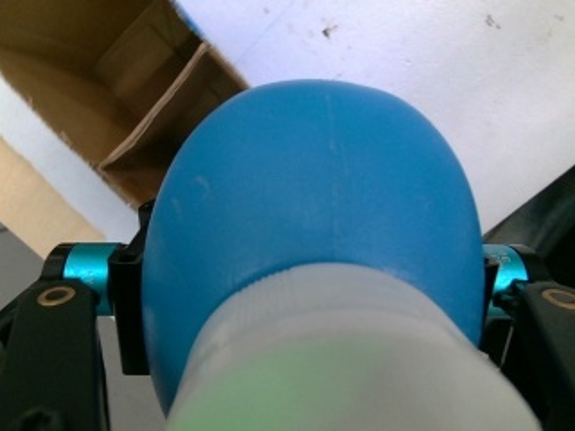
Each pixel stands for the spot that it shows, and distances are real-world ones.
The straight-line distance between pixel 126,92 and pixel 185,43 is 73 millimetres.
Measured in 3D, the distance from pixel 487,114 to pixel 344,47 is 152 millimetres.
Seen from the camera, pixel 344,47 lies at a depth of 367 millimetres.
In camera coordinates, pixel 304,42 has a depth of 364 millimetres.
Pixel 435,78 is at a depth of 379 millimetres.
